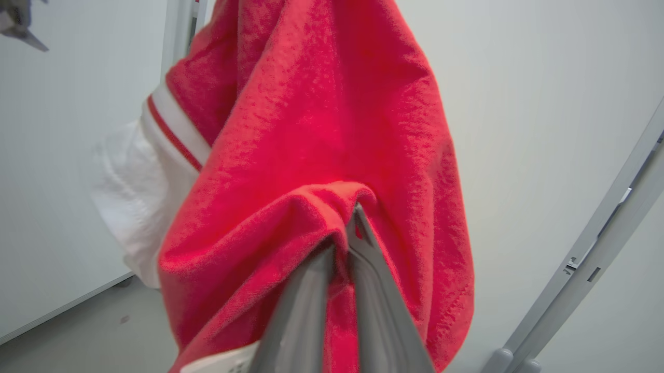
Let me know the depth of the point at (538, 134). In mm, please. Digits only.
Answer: 480
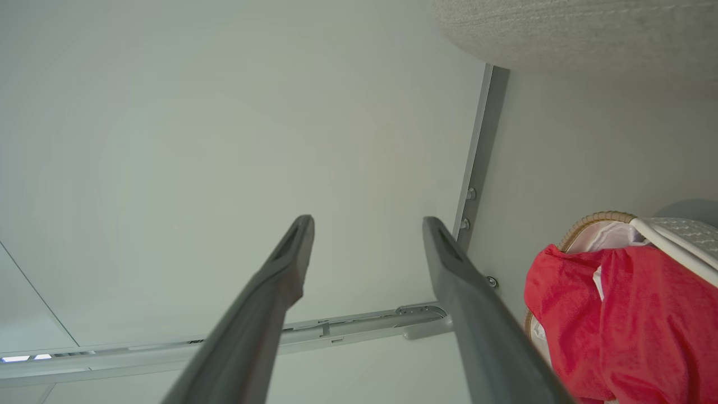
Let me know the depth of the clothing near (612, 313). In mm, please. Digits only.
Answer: 313
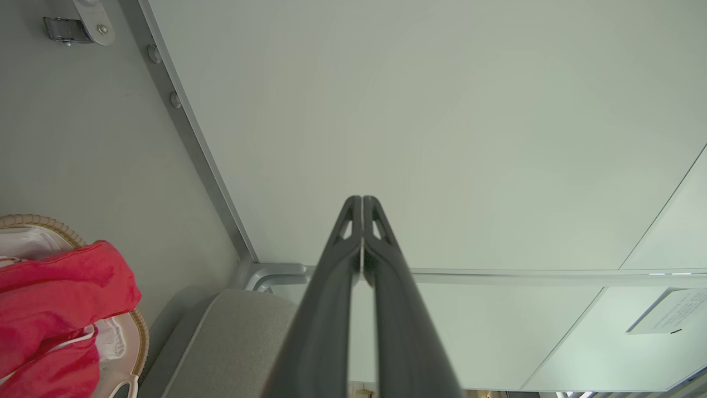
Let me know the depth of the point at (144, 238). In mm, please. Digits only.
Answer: 576
